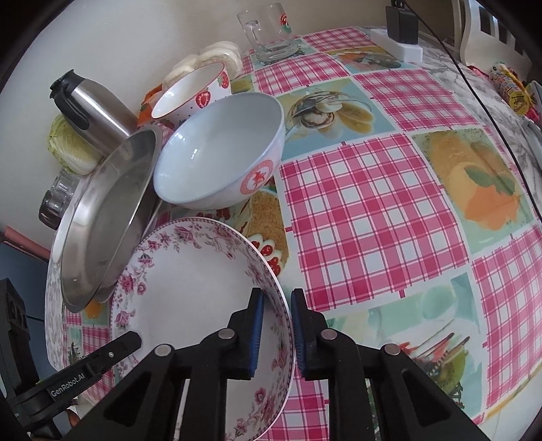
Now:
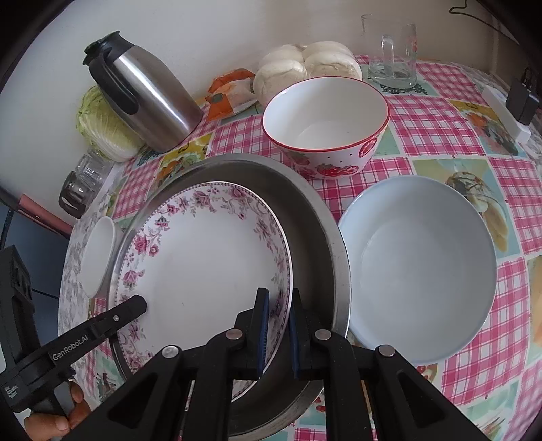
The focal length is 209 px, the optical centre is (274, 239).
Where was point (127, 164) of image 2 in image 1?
[90, 175]
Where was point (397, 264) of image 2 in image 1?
[220, 160]
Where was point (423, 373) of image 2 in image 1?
[271, 253]
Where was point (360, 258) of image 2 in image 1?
[191, 163]
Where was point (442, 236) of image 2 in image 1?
[253, 128]
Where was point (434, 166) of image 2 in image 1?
[285, 97]
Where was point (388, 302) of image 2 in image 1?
[211, 186]
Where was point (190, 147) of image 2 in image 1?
hidden
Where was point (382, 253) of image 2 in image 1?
[209, 157]
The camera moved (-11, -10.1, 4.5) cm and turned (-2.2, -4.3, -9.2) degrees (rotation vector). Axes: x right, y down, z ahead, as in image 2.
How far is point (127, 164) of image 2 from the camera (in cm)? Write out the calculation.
In image 1: (90, 175)
Lens distortion: too large to triangulate
Estimated depth ≈ 40.4 cm
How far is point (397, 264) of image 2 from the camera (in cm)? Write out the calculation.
In image 1: (220, 160)
Lens distortion: too large to triangulate
Estimated depth ≈ 12.8 cm
